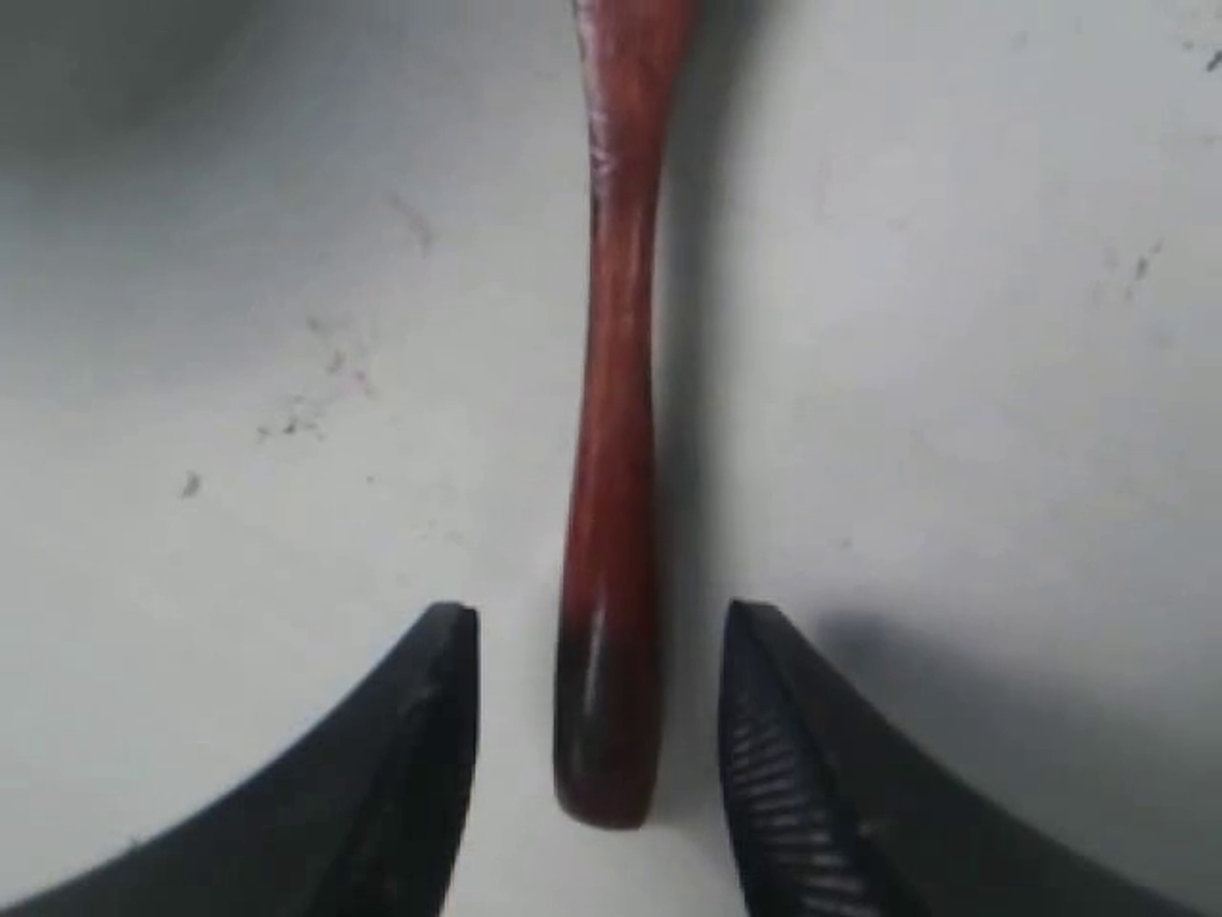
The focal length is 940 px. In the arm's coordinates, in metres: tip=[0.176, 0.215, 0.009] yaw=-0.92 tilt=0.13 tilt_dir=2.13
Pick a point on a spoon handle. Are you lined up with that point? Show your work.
Spoon handle: pixel (634, 39)
Where the gripper would land: (612, 626)
Error right in the picture ~ -0.001 m
Error up in the picture ~ 0.075 m
Picture right, in the arm's axes = (cos(yaw), sin(yaw)) = (cos(-0.92), sin(-0.92)) = (0.606, -0.796)
Picture up, in the arm's axes = (-sin(yaw), cos(yaw)) = (0.796, 0.606)
Move = error right * picture right + error up * picture up = -0.001 * (0.606, -0.796) + 0.075 * (0.796, 0.606) = (0.059, 0.046) m
New position = tip + move = (0.176, 0.215) + (0.059, 0.046) = (0.235, 0.261) m
Distance to move = sqrt(0.059**2 + 0.046**2) = 0.075 m
Lined up (within 0.02 m)? 0.075 >= 0.02, so no
